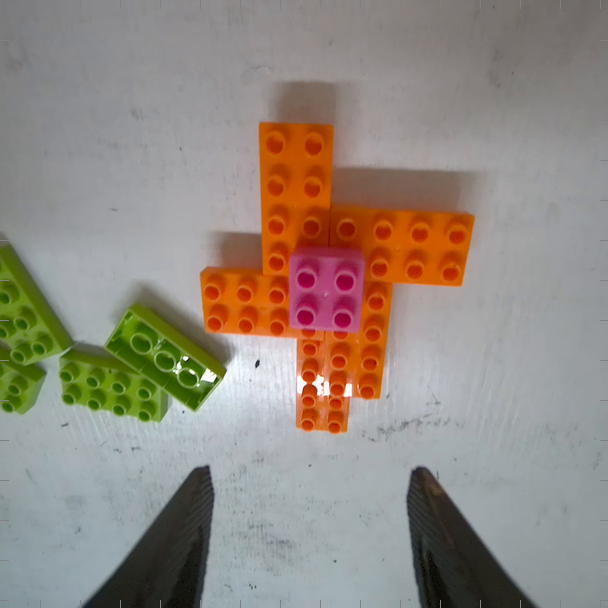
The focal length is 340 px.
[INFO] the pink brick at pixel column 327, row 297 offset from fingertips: Right by 0.6 cm / up by 2.2 cm / forward by 7.0 cm
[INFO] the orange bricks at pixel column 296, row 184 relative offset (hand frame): Left by 0.7 cm / up by 6.3 cm / forward by 9.1 cm
